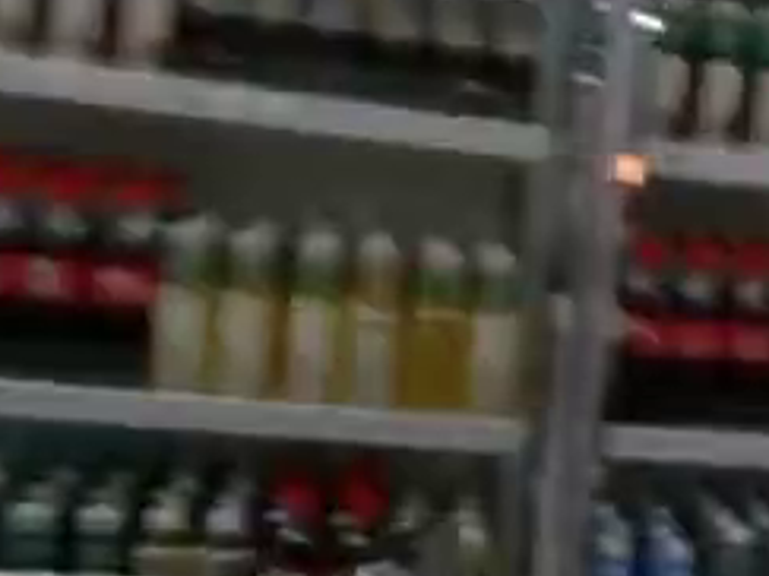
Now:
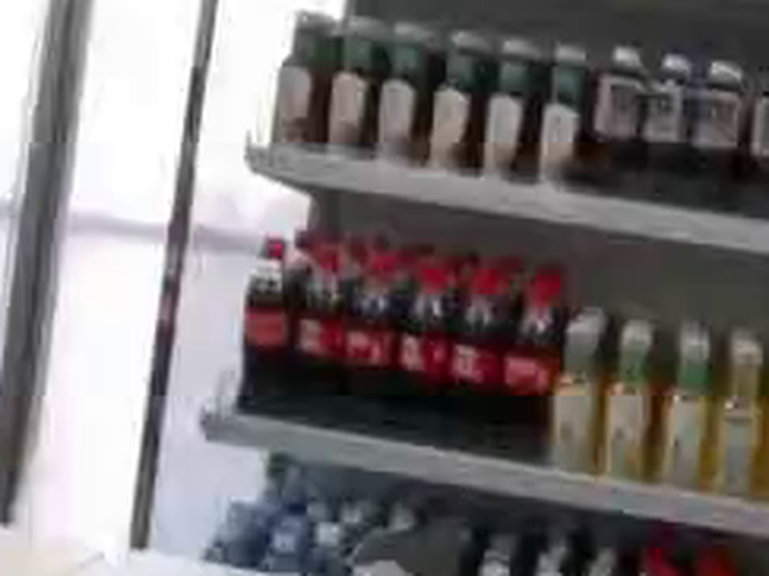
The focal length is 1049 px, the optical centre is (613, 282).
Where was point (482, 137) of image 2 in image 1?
[52, 13]
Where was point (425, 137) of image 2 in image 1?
out of view
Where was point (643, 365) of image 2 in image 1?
[264, 272]
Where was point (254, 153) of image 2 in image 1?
out of view
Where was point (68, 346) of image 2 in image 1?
out of view
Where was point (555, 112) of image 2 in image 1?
out of view
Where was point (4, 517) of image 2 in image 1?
out of view
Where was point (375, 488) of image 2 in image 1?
out of view
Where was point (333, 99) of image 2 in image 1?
out of view
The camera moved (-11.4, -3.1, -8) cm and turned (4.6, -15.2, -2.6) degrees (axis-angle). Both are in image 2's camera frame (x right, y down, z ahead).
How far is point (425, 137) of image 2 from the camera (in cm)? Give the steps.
Match in image 1: out of view, so can't triangulate
Depth: about 141.7 cm
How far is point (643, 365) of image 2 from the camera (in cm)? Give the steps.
Match in image 1: (264, 272)
Lens distortion: small
Without the rotation = (264, 272) rotated by (-4.6, 15.2, 2.6) degrees = (553, 346)
Shift in x = 553 - 643 = -90 px
Pixels from centre = 553 - 613 = -60 px
Depth = (focal length * move right - pixels from centre * move ahead) / shift = (1049 * (-11.4) - (-60) * (-8)) / (-90) = (-11958.6 - 480) / (-90) = -12438.6 / (-90) = 138.2 cm
